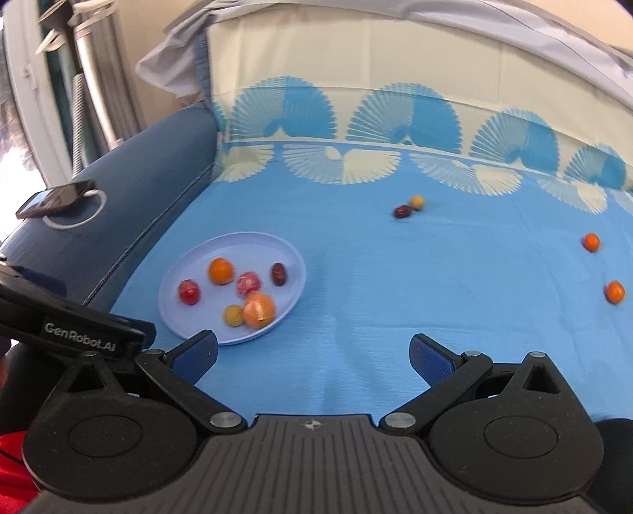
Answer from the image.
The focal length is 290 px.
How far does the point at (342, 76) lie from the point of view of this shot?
23.0 inches
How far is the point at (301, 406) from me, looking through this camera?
10.6 inches
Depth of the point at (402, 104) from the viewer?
23.4 inches
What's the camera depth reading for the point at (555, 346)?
10.6 inches
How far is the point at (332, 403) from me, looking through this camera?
10.6 inches
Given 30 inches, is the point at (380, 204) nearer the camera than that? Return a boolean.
True
